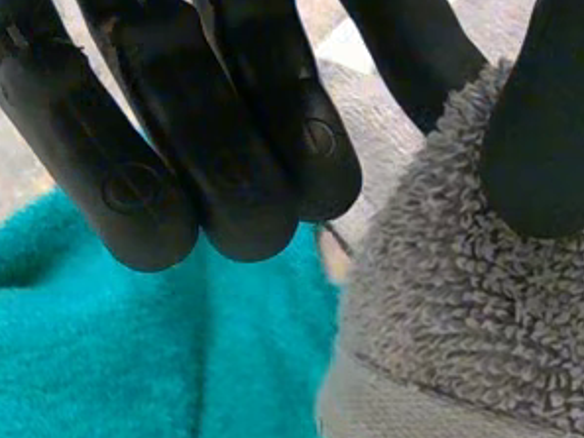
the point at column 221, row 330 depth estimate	293 millimetres
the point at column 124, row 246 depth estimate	120 millimetres
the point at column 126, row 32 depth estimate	125 millimetres
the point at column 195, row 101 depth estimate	124 millimetres
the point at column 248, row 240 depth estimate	126 millimetres
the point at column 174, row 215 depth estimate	121 millimetres
